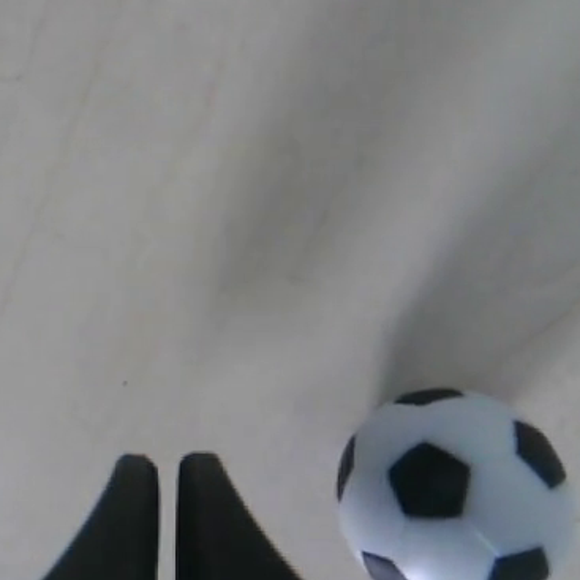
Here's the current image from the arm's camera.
Looking at the image, is the soccer ball situated on the gripper's left or right? Confirmed: right.
up or down, end-effector frame, gripper line to the soccer ball, how far Estimate: 7 millimetres up.
Let me know the depth of the soccer ball. Approximately 111 millimetres.
